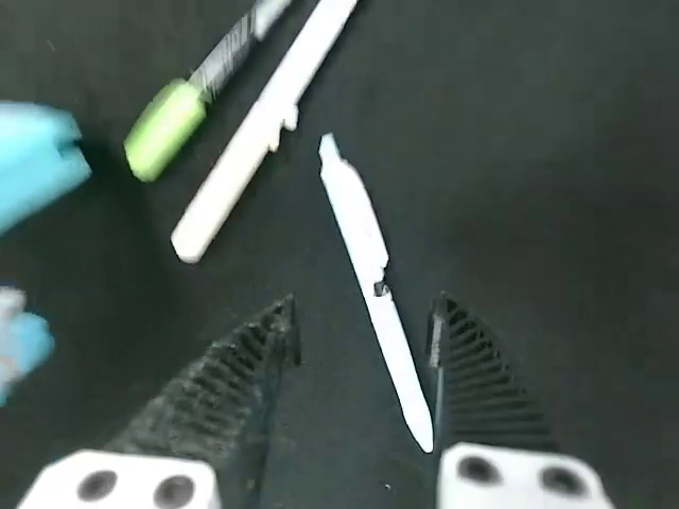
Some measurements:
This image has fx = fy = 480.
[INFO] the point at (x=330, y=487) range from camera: 9 inches
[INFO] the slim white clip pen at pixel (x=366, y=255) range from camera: 8 inches
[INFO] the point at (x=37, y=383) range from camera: 8 inches
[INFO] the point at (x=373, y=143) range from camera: 8 inches
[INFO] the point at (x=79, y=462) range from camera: 3 inches
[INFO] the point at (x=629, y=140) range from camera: 9 inches
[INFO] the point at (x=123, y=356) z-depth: 8 inches
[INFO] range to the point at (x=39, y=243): 8 inches
